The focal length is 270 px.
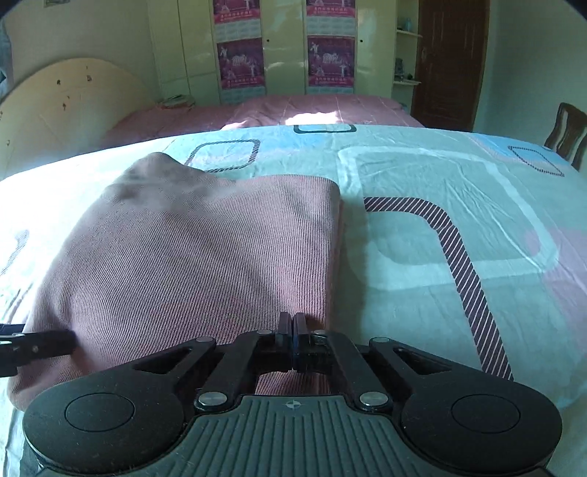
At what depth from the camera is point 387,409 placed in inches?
2.10

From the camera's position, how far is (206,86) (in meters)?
1.996

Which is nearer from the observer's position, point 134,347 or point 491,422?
point 491,422

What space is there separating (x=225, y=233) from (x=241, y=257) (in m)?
0.025

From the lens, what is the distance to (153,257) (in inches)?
6.11

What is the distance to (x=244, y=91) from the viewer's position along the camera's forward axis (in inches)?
80.15

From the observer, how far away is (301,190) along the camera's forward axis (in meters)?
0.209

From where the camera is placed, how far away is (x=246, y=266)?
0.526 feet

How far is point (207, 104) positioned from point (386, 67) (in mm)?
1601

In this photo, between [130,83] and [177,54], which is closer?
[130,83]

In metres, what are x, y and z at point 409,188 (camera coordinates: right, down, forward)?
(0.128, -0.073, 0.281)

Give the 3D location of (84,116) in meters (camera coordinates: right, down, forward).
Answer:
(-1.266, -0.837, 1.138)

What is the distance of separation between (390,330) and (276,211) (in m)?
0.113

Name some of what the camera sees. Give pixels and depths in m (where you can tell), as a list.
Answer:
- dark door [451,62]: 1.972 m
- pink cover [294,110]: 1.297 m
- sheet [459,228]: 0.232 m
- wooden chair [569,132]

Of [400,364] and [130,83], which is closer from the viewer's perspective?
[400,364]

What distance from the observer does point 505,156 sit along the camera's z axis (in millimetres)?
353

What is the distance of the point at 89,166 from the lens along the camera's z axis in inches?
16.30

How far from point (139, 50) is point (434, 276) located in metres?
2.559
